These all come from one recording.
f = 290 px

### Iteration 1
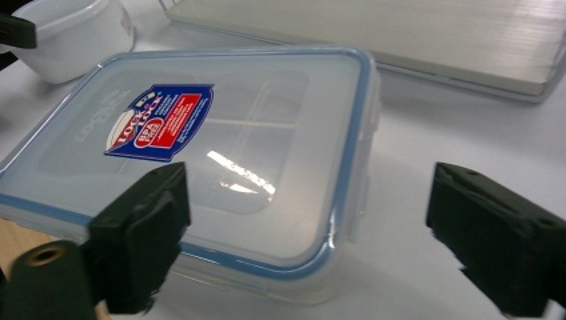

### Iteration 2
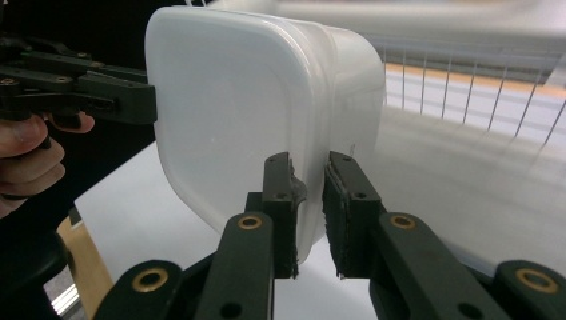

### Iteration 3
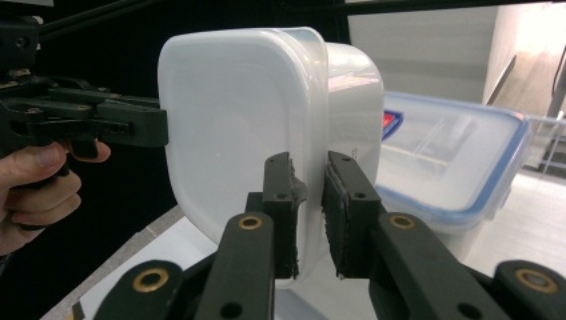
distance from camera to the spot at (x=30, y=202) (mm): 196
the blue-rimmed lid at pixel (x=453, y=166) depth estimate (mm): 182
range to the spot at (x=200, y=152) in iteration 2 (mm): 182
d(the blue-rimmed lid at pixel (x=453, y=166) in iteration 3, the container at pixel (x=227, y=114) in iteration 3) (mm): 142
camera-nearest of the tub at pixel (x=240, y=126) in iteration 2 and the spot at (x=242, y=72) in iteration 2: spot at (x=242, y=72) in iteration 2
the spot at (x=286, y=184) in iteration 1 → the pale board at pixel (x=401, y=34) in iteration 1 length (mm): 183
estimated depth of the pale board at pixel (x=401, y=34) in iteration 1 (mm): 230
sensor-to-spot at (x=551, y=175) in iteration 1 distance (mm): 156
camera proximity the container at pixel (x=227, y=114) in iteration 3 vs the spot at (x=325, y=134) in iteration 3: spot at (x=325, y=134) in iteration 3
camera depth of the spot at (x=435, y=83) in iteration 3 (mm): 1616
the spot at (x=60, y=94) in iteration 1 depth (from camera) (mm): 338
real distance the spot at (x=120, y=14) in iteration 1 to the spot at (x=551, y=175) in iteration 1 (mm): 424
